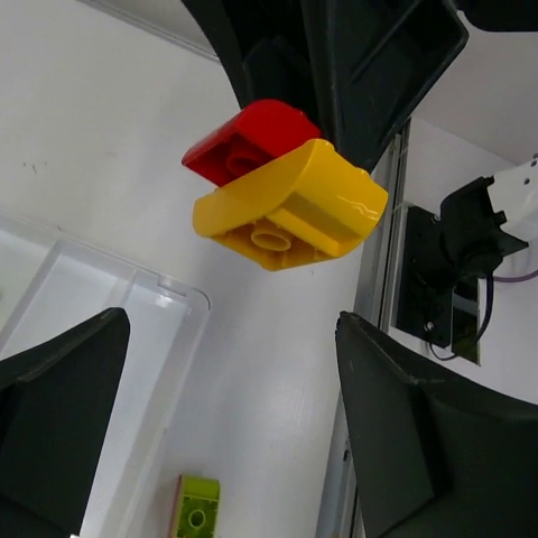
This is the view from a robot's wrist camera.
The physical width of the small red plastic brick comes out to 1.7 centimetres.
From the image, the width of the yellow lego at <303, 210> is estimated at 3.7 centimetres.
End to end, the small red plastic brick spans about 4.3 centimetres.
The yellow lego at <303, 210> and the small red plastic brick at <270, 128> are 2.8 centimetres apart.
